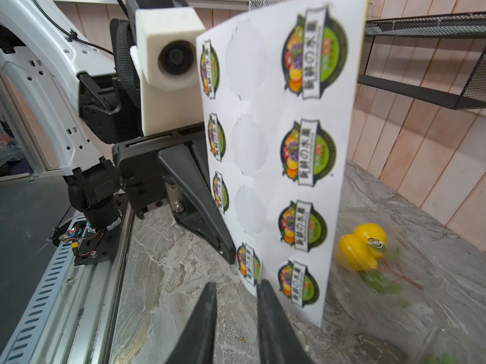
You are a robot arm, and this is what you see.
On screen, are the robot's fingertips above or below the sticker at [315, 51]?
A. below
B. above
A
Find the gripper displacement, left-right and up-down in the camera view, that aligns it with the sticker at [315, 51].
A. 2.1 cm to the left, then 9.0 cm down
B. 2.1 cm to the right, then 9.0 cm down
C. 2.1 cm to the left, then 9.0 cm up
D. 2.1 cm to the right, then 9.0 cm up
D
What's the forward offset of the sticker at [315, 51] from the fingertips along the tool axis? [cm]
0.6 cm
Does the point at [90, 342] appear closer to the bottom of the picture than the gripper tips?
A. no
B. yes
B
